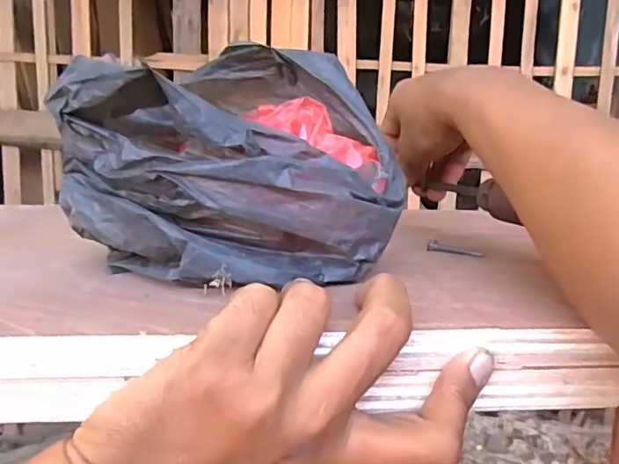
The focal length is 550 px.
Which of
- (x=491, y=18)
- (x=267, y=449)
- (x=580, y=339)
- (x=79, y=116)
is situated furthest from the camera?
(x=491, y=18)

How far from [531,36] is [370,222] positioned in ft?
5.85

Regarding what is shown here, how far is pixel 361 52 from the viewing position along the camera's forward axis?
1816mm

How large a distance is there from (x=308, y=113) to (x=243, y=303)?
0.451 feet

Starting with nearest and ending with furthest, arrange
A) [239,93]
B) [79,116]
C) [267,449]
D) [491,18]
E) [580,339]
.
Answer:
[267,449]
[580,339]
[79,116]
[239,93]
[491,18]

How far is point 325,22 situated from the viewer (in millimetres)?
1793

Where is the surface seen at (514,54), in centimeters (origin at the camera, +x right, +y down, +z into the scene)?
(67.5, -58.2, 179.4)

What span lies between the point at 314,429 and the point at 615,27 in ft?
6.55

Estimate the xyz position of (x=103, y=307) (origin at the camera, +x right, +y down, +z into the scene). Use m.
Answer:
(-0.090, 0.033, 0.238)

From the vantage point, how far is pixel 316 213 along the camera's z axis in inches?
9.99

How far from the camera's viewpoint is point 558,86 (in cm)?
182.0

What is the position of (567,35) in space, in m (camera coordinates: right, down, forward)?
(0.838, -0.638, 1.772)

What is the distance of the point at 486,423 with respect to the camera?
6.487 feet

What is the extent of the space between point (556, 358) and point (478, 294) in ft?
0.17

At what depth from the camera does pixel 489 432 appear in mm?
1944

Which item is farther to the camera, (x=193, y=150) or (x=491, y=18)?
(x=491, y=18)

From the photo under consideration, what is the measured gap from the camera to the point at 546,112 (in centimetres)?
26.7

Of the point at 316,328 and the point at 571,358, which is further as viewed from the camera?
the point at 571,358

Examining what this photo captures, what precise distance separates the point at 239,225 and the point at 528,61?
1.77m

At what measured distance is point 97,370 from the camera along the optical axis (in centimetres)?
20.3

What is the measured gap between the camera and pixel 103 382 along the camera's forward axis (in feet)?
0.68

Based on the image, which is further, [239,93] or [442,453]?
[239,93]

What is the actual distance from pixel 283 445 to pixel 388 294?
6.8 cm
